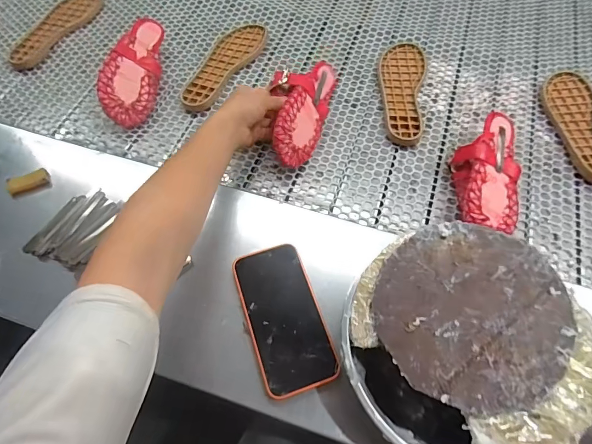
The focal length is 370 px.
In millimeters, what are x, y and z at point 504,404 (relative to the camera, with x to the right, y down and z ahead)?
(183, 161, 325)

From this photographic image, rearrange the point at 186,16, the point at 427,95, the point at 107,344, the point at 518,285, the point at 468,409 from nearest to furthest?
the point at 107,344, the point at 468,409, the point at 518,285, the point at 427,95, the point at 186,16

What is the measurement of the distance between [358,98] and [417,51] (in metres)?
0.148

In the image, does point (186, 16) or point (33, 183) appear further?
point (186, 16)

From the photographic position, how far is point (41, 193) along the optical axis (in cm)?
49.4

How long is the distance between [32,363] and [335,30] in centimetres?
67.6

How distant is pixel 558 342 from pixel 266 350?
0.925 feet

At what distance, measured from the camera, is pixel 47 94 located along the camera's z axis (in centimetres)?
61.3

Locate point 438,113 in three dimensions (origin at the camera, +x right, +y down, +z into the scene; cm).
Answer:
(22.9, -17.5, 59.4)

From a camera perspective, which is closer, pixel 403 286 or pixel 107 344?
pixel 107 344

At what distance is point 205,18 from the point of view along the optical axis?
0.700 metres

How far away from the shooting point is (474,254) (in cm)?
38.5

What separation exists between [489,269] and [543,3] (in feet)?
2.089

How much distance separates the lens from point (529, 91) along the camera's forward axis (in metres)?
0.614

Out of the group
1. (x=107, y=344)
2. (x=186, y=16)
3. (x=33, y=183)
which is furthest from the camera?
(x=186, y=16)

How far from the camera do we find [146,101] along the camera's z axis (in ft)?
1.899

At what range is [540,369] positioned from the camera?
336mm

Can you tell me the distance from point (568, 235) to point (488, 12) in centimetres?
46.3

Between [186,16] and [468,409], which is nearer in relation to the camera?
[468,409]

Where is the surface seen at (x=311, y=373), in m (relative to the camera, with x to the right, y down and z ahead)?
(0.016, 0.156, 0.381)

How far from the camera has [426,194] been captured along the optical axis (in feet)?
1.732

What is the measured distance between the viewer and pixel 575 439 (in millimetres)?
311

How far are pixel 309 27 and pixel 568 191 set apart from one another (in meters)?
0.510
